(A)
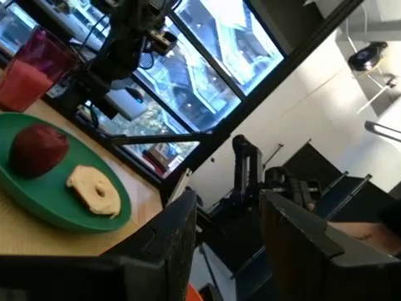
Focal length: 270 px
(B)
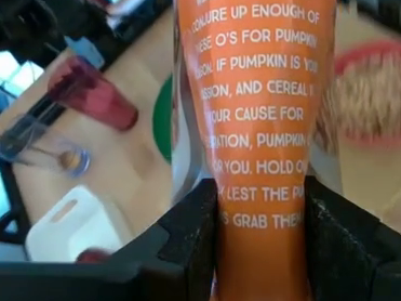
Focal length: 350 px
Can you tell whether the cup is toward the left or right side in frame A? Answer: left
